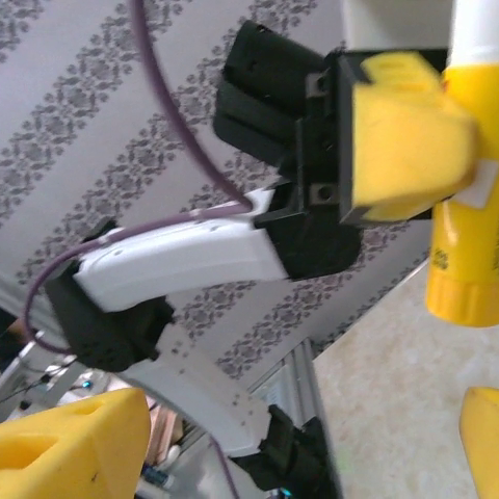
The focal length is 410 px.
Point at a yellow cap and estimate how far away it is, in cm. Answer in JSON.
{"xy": [463, 304], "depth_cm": 11.6}
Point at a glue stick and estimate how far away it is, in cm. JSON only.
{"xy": [495, 78], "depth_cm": 9.8}
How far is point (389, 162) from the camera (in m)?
0.11
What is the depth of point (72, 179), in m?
0.69
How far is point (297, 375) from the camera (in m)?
0.80
